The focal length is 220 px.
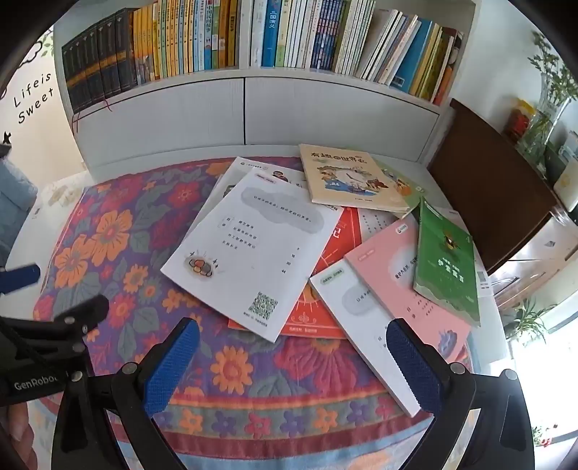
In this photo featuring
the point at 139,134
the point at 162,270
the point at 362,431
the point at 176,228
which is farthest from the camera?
the point at 139,134

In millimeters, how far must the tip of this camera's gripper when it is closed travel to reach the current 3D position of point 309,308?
142

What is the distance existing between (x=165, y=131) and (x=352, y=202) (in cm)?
45.3

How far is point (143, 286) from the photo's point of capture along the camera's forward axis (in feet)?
0.855

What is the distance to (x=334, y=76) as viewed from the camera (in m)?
0.349

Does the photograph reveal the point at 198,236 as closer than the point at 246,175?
Yes

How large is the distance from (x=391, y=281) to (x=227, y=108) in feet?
1.520

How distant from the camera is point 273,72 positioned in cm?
33.8

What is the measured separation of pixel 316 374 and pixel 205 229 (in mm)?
243

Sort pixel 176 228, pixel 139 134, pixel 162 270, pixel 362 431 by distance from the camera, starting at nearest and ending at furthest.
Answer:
pixel 362 431 < pixel 162 270 < pixel 176 228 < pixel 139 134

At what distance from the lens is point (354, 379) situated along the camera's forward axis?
0.234m

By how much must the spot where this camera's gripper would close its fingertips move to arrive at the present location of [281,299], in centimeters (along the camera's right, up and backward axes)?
(-1.3, -2.0, -13.7)

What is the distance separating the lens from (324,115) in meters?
0.436

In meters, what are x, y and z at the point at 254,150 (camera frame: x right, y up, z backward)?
(-0.079, 0.223, -0.452)

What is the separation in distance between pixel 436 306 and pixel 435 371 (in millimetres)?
296

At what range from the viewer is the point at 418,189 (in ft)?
1.407

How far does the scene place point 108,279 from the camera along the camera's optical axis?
0.255 metres

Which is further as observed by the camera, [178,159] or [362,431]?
[178,159]

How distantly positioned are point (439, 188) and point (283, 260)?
0.479 meters

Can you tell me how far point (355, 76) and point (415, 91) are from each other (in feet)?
0.535

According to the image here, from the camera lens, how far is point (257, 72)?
333mm

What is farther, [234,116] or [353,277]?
[234,116]

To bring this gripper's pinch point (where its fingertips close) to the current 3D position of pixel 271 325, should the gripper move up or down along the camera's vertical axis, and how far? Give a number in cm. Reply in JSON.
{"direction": "down", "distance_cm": 4.8}

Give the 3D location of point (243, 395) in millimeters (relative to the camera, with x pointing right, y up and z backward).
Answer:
(-54, -163, -212)

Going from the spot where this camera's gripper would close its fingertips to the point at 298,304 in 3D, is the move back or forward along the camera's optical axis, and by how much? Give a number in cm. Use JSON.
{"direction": "forward", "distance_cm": 13.7}

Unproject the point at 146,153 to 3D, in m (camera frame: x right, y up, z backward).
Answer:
(-0.370, 0.255, -0.445)

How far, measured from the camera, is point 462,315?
286 mm
